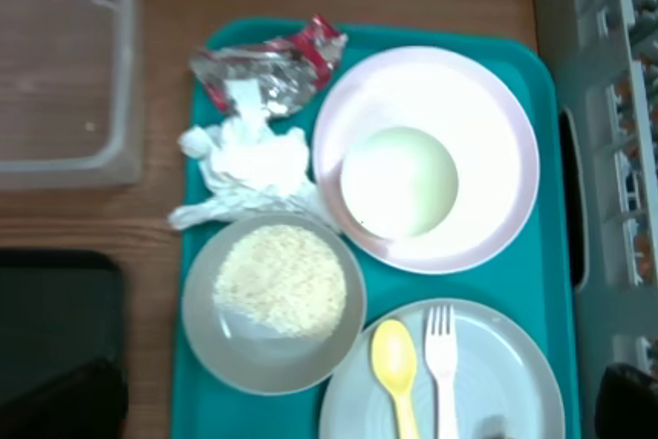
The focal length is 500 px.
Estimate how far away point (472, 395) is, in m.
0.384
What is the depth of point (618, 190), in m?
0.361
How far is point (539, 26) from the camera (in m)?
0.456
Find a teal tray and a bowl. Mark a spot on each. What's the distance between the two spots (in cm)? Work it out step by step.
Teal tray: pixel (244, 436), depth ~ 35.6 cm
Bowl: pixel (271, 364), depth ~ 35.4 cm
Gap in the image plane ~ 5.7 cm
Depth gap = 35.6 - 35.4 = 0.2 cm
Total distance = sqrt(gap in the image plane**2 + depth gap**2) = sqrt(5.7**2 + 0.2**2) = 5.7 cm
